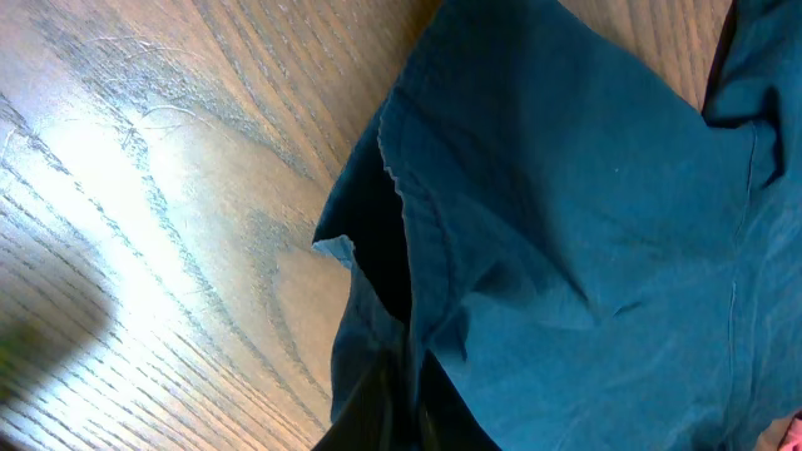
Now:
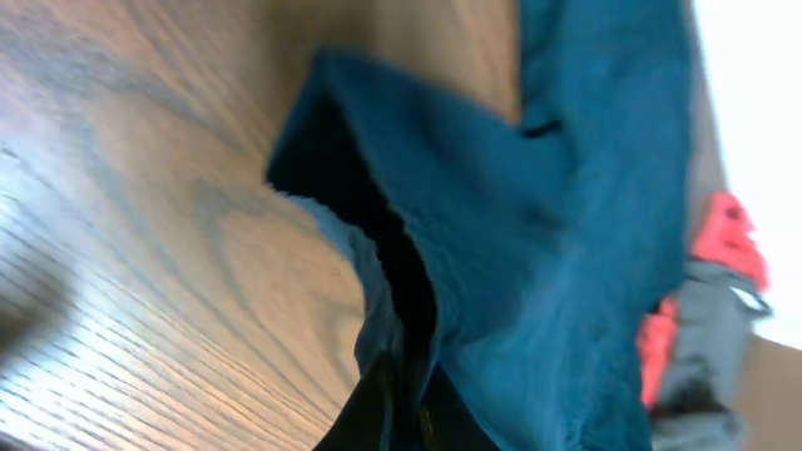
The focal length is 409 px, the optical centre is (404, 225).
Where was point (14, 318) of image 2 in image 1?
[57, 344]
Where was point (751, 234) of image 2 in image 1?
out of view
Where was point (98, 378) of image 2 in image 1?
[134, 413]
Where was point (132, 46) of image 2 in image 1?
[202, 57]
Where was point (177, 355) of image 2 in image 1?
[217, 399]
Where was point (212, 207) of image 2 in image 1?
[272, 245]
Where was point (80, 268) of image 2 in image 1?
[125, 299]
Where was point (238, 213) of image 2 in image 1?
[301, 254]
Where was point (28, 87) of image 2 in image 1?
[89, 100]
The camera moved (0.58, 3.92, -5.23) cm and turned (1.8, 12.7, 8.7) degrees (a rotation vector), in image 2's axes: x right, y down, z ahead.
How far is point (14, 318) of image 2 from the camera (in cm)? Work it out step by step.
Match in image 1: (57, 344)
Lens distortion: small
Without the rotation = (57, 344) rotated by (-1.8, -12.7, -8.7) degrees = (-113, 465)
Disparity in y = 465 - 318 = 147 px
Pixels from centre = 465 - 225 = 240 px
Depth = (focal length * move down - pixels from centre * move ahead) / disparity = (409 * 3.92 - 240 * (-5.23)) / 147 = (1603.28 - (-1255.2)) / 147 = 2858.48 / 147 = 19.4 cm
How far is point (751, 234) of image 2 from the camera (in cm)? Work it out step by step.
Match in image 1: out of view, so can't triangulate
Depth by eye ~ 70.2 cm
